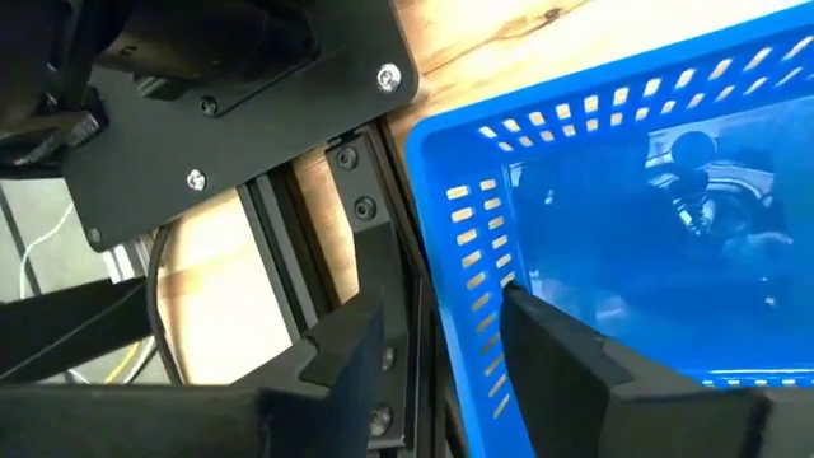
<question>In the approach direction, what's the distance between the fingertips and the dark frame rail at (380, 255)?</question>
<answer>4.4cm</answer>
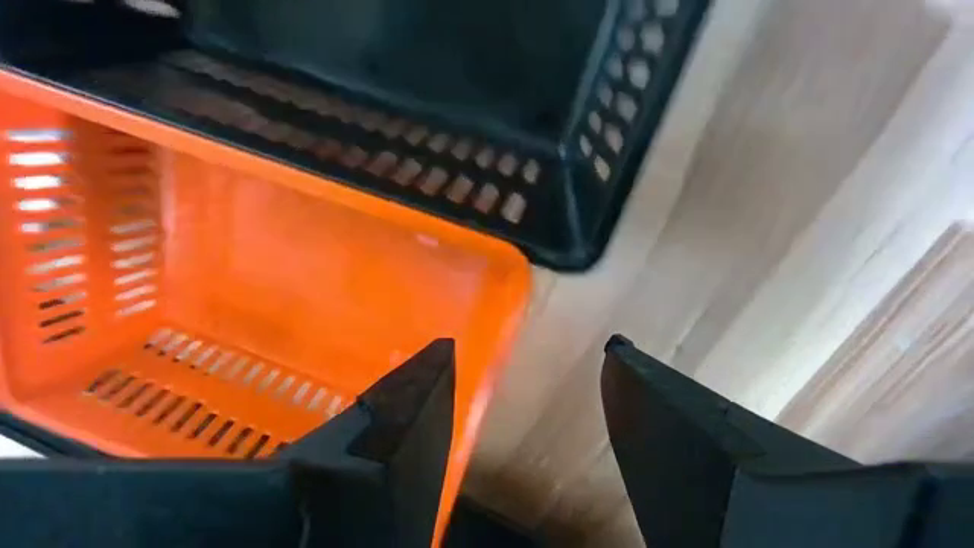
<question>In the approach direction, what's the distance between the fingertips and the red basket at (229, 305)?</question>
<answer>8.0cm</answer>
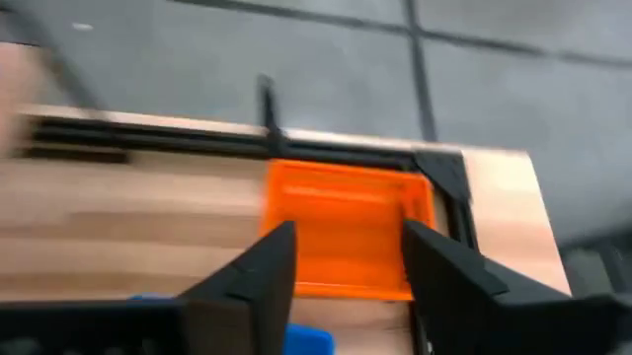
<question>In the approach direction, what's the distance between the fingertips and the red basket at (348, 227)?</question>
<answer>19.3cm</answer>
